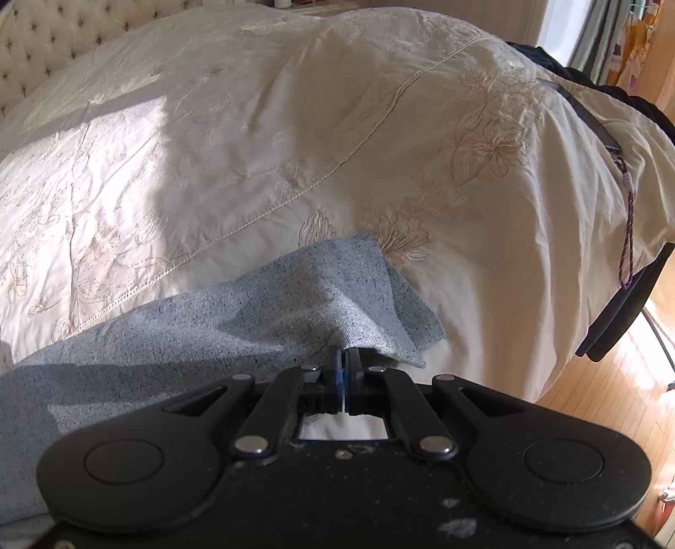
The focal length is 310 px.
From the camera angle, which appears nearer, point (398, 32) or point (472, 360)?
point (472, 360)

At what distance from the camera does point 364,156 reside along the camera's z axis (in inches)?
14.49

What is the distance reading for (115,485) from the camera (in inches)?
1.39

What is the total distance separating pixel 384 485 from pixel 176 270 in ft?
1.085

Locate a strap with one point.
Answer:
(628,210)

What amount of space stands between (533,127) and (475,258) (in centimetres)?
15.3

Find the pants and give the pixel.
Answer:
(236,312)

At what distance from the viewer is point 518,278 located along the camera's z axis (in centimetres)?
26.6

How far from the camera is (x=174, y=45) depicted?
2.669 ft

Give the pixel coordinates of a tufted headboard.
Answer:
(55, 38)

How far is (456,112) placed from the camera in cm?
29.4

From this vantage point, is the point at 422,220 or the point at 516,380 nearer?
the point at 516,380

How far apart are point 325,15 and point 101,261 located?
5.971 feet

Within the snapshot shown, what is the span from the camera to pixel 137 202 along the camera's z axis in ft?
1.205

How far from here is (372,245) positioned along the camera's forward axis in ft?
1.005

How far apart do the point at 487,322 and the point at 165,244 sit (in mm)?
364

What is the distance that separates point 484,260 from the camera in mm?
285

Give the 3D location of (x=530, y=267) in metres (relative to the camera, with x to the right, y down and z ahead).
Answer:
(0.172, -0.011, 0.258)

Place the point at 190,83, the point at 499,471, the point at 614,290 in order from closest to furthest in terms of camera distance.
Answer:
the point at 499,471, the point at 614,290, the point at 190,83

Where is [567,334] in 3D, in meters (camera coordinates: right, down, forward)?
(0.244, 0.061, 0.280)

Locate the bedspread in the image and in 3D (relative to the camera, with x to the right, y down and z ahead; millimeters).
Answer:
(295, 126), at (-78, -233, 437)
